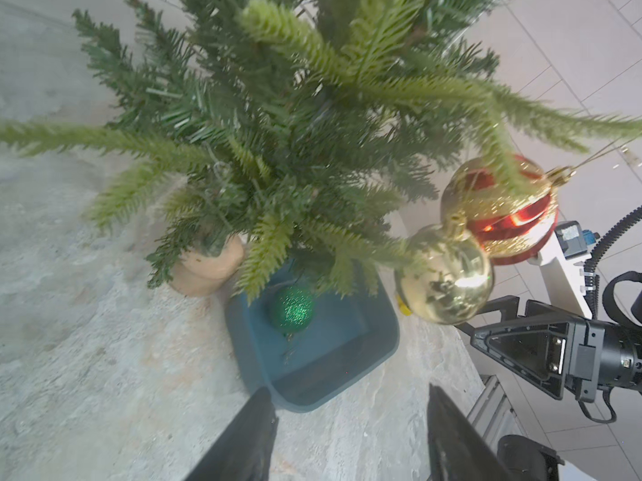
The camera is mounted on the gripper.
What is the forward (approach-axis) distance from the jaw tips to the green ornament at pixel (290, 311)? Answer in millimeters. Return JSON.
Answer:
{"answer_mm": 218}
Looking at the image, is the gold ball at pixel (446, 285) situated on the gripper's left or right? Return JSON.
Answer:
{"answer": "right"}
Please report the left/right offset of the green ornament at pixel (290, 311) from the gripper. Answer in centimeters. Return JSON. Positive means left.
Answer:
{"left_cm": 7.7}
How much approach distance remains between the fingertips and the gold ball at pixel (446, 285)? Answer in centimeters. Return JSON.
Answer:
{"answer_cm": 6.8}
